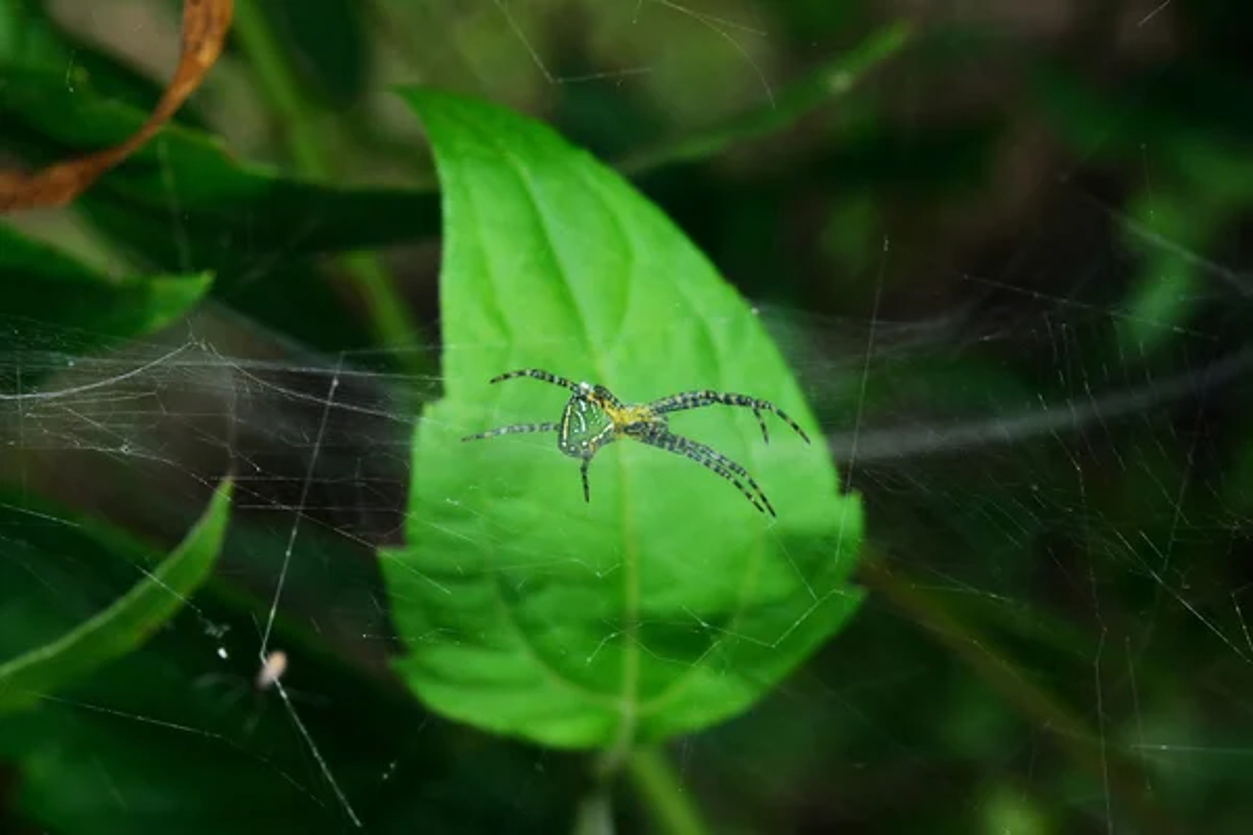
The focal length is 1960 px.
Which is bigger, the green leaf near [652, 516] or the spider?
green leaf

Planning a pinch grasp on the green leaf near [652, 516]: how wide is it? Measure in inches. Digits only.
1.2

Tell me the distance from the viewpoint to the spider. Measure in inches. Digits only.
5.8

